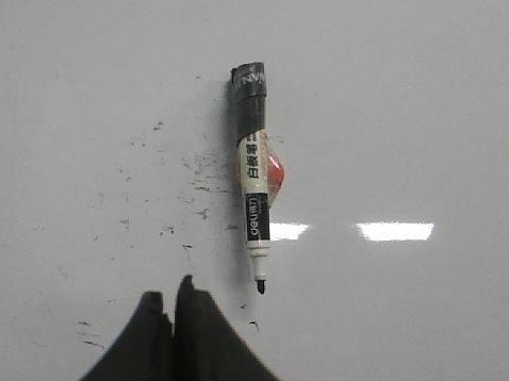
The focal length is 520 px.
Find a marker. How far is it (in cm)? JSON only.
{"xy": [247, 78], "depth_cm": 30.9}
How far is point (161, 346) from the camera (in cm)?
10.4
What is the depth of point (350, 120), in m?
0.329
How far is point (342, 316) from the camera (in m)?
0.316
